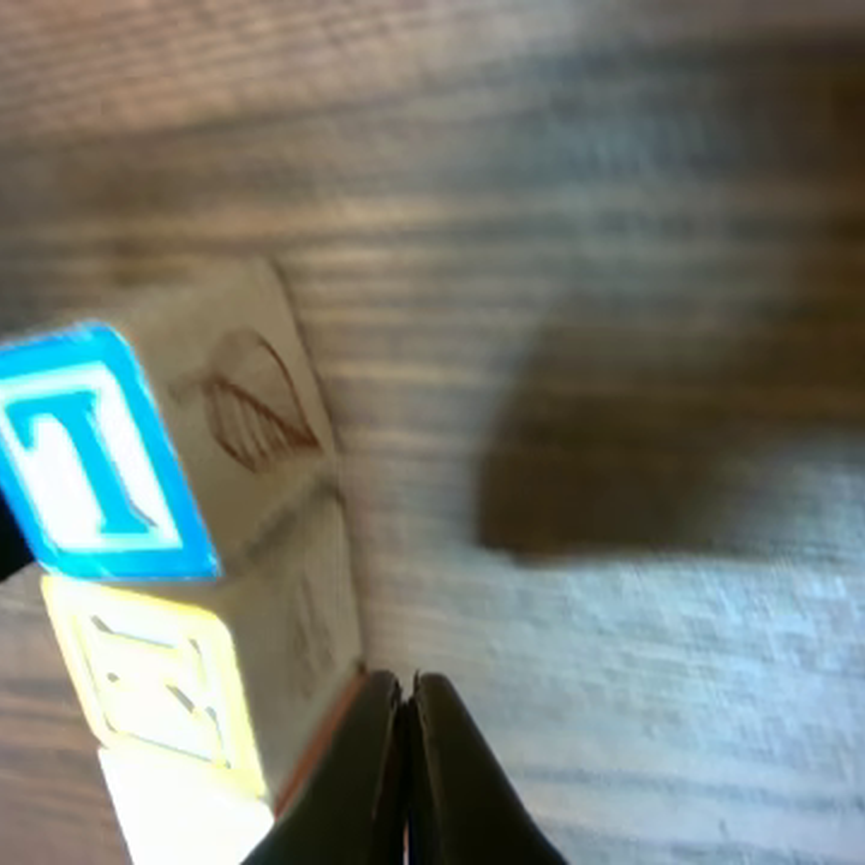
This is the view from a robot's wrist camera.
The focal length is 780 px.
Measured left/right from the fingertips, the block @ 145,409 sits 1.1 inches to the left.
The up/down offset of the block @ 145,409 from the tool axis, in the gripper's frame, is 1.5 inches up.
